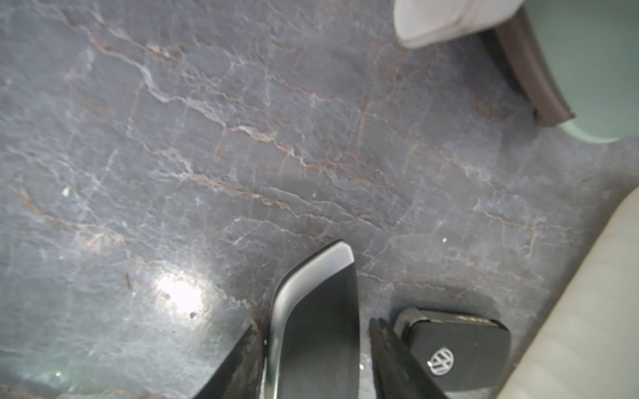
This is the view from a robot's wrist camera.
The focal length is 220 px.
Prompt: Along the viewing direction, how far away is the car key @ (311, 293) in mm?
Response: 85 mm

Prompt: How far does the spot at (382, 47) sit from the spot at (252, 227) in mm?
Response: 86 mm

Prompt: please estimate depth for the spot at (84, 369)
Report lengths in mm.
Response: 84 mm

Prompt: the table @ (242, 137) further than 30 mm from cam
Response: yes

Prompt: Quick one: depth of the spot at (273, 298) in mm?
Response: 96 mm

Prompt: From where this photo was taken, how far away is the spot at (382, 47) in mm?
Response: 91 mm

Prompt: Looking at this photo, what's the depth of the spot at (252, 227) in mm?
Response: 90 mm

